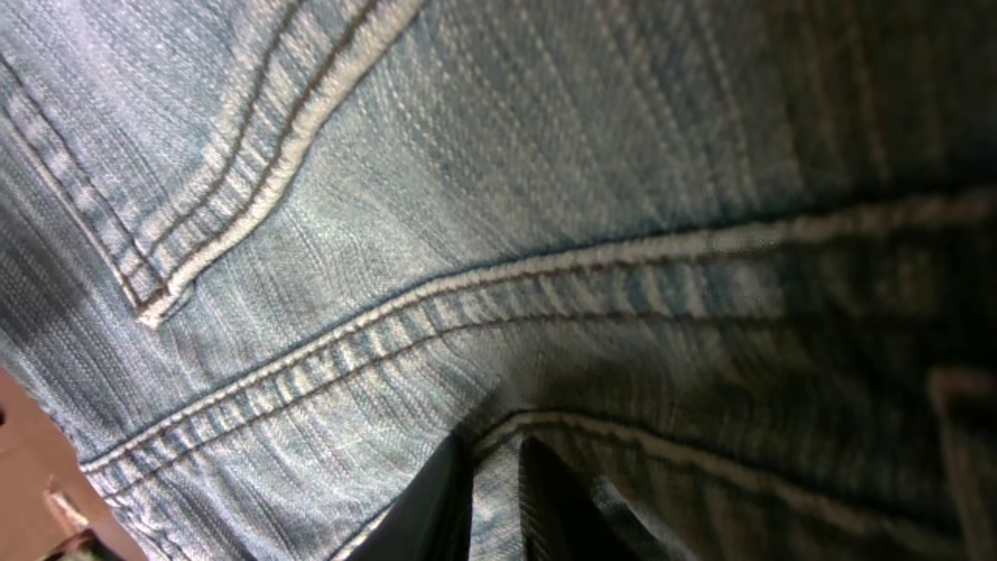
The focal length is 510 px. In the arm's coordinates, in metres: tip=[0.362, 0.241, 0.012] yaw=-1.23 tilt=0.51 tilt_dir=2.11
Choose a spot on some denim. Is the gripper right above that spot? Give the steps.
Denim: at (594, 225)
Spot straight below the gripper: (503, 449)
Error right in the picture ≈ 0.010 m
Error up in the picture ≈ 0.046 m
Picture right, in the arm's axes = (cos(yaw), sin(yaw)) = (cos(-1.23), sin(-1.23)) = (0.334, -0.942)
Picture up, in the arm's axes = (-sin(yaw), cos(yaw)) = (0.942, 0.334)
Move = error right * picture right + error up * picture up = 0.010 * (0.334, -0.942) + 0.046 * (0.942, 0.334) = (0.047, 0.006) m
Goal = tip + move = (0.362, 0.241) + (0.047, 0.006) = (0.409, 0.247) m
Distance to move = sqrt(0.047^2 + 0.006^2) = 0.047 m
Lined up (within 0.02 m)? 0.047 >= 0.02, so no
